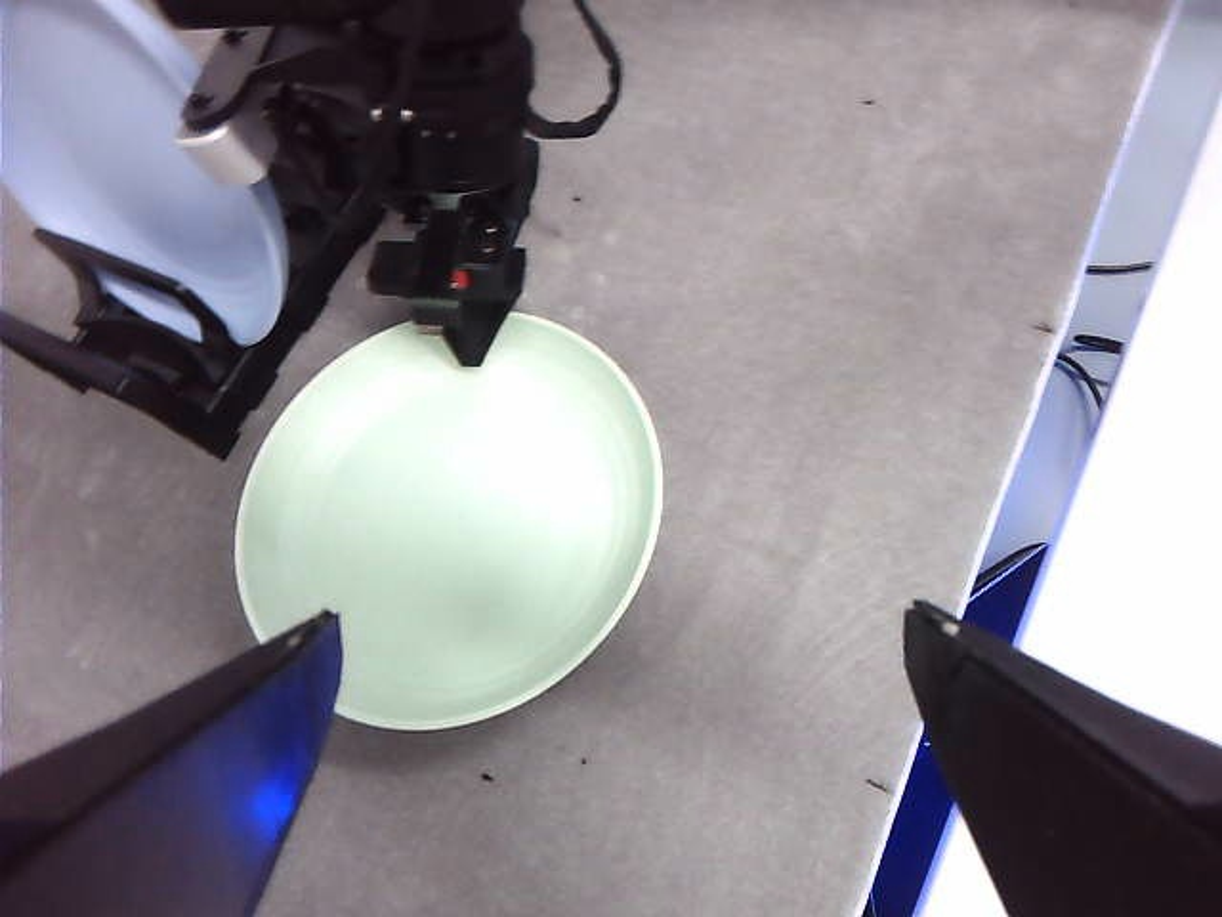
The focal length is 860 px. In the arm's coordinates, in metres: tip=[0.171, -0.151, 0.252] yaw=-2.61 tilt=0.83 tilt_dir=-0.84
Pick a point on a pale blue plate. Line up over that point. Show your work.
Pale blue plate: at (134, 161)
Spot straight below the gripper: (755, 787)
Offset right in the picture ≈ -0.275 m
Offset up in the picture ≈ 0.285 m
Picture right, in the arm's axes = (cos(yaw), sin(yaw)) = (cos(-2.61), sin(-2.61)) = (-0.862, -0.507)
Picture up, in the arm's axes = (-sin(yaw), cos(yaw)) = (0.507, -0.862)
Move = offset right · picture right + offset up · picture up = -0.275 · (-0.862, -0.507) + 0.285 · (0.507, -0.862) = (0.382, -0.106) m
Goal = tip + move = (0.171, -0.151) + (0.382, -0.106) = (0.553, -0.257) m
Length of the move = √(0.382² + (-0.106)²) = 0.396 m
Lined up already (within 0.02 m)? 0.396 ≥ 0.02, so no
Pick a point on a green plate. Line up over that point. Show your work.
Green plate: at (449, 526)
Spot straight below the gripper: (755, 787)
Offset right in the picture ≈ -0.136 m
Offset up in the picture ≈ 0.118 m
Picture right, in the arm's axes = (cos(yaw), sin(yaw)) = (cos(-2.61), sin(-2.61)) = (-0.862, -0.507)
Picture up, in the arm's axes = (-sin(yaw), cos(yaw)) = (0.507, -0.862)
Move = offset right · picture right + offset up · picture up = -0.136 · (-0.862, -0.507) + 0.118 · (0.507, -0.862) = (0.177, -0.033) m
Goal = tip + move = (0.171, -0.151) + (0.177, -0.033) = (0.348, -0.184) m
Length of the move = √(0.177² + (-0.033)²) = 0.180 m
Lined up already (within 0.02 m)? 0.180 ≥ 0.02, so no
